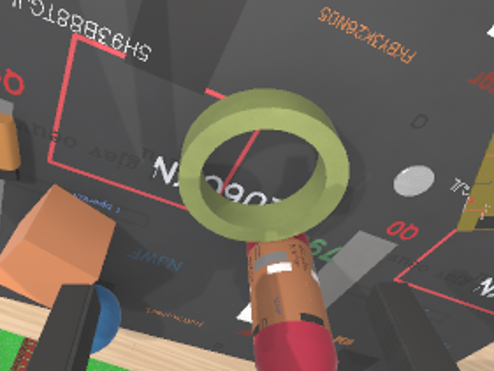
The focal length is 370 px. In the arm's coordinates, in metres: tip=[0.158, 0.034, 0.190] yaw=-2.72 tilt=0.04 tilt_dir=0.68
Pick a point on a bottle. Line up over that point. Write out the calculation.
Bottle: pixel (294, 345)
Spot straight below the gripper: (228, 137)
Error right in the picture ≈ 0.037 m
Error up in the picture ≈ -0.088 m
Picture right, in the arm's axes = (cos(yaw), sin(yaw)) = (cos(-2.72), sin(-2.72)) = (-0.912, -0.409)
Picture up, in the arm's axes = (-sin(yaw), cos(yaw)) = (0.409, -0.912)
Move = error right × picture right + error up × picture up = 0.037 × (-0.912, -0.409) + (-0.088) × (0.409, -0.912) = (-0.070, 0.065) m
New position = tip + move = (0.158, 0.034) + (-0.070, 0.065) = (0.088, 0.099) m
Length of the move = √((-0.070)² + 0.065²) = 0.096 m
Lined up before moving (within 0.02 m)? 0.096 ≥ 0.02, so no
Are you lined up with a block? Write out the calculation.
Block: pixel (55, 248)
Spot straight below the gripper: (228, 137)
Error right in the picture ≈ -0.106 m
Error up in the picture ≈ -0.068 m
Picture right, in the arm's axes = (cos(yaw), sin(yaw)) = (cos(-2.72), sin(-2.72)) = (-0.912, -0.409)
Picture up, in the arm's axes = (-sin(yaw), cos(yaw)) = (0.409, -0.912)
Move = error right × picture right + error up × picture up = -0.106 × (-0.912, -0.409) + (-0.068) × (0.409, -0.912) = (0.069, 0.105) m
New position = tip + move = (0.158, 0.034) + (0.069, 0.105) = (0.227, 0.139) m
Length of the move = √(0.069² + 0.105²) = 0.126 m
Lined up (within 0.02 m)? 0.126 ≥ 0.02, so no
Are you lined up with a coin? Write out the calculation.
Coin: pixel (414, 180)
Spot straight below the gripper: (228, 137)
Error right in the picture ≈ 0.124 m
Error up in the picture ≈ -0.044 m
Picture right, in the arm's axes = (cos(yaw), sin(yaw)) = (cos(-2.72), sin(-2.72)) = (-0.912, -0.409)
Picture up, in the arm's axes = (-sin(yaw), cos(yaw)) = (0.409, -0.912)
Move = error right × picture right + error up × picture up = 0.124 × (-0.912, -0.409) + (-0.044) × (0.409, -0.912) = (-0.131, -0.011) m
New position = tip + move = (0.158, 0.034) + (-0.131, -0.011) = (0.027, 0.023) m
Length of the move = √((-0.131)² + (-0.011)²) = 0.131 m
Lined up (within 0.02 m)? 0.131 ≥ 0.02, so no
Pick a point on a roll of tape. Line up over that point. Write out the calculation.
Roll of tape: pixel (283, 211)
Spot straight below the gripper: (228, 137)
Error right in the picture ≈ 0.040 m
Error up in the picture ≈ -0.065 m
Picture right, in the arm's axes = (cos(yaw), sin(yaw)) = (cos(-2.72), sin(-2.72)) = (-0.912, -0.409)
Picture up, in the arm's axes = (-sin(yaw), cos(yaw)) = (0.409, -0.912)
Move = error right × picture right + error up × picture up = 0.040 × (-0.912, -0.409) + (-0.065) × (0.409, -0.912) = (-0.063, 0.043) m
New position = tip + move = (0.158, 0.034) + (-0.063, 0.043) = (0.095, 0.077) m
Length of the move = √((-0.063)² + 0.043²) = 0.076 m
Lined up before moving (within 0.02 m)? 0.076 ≥ 0.02, so no
